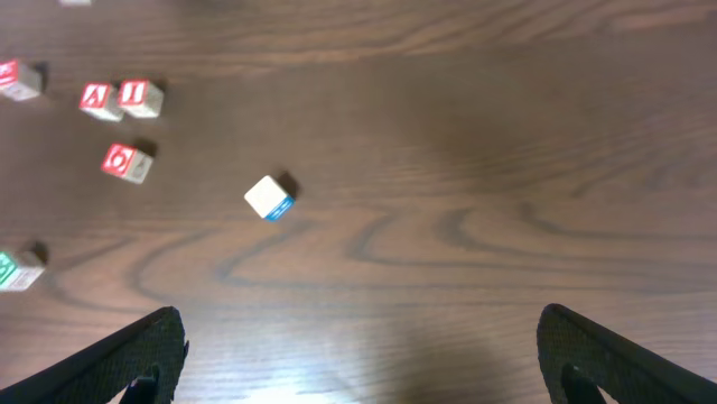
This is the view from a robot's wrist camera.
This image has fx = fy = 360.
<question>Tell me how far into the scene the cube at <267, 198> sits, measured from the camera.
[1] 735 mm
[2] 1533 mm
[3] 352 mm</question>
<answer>3</answer>
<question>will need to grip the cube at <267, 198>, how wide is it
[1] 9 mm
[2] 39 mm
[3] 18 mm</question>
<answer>2</answer>
